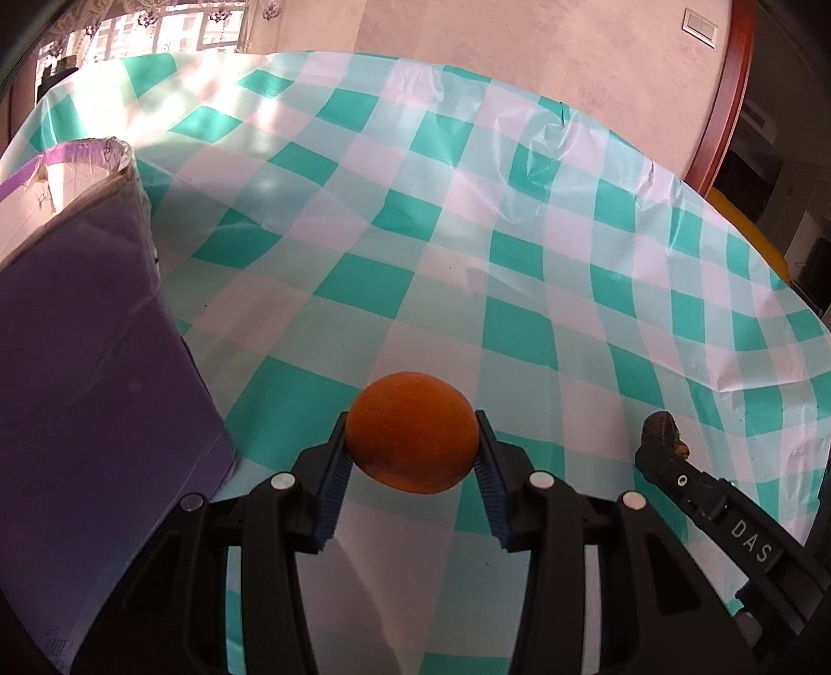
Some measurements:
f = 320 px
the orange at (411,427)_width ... 4.2 centimetres
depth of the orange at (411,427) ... 9.0 centimetres
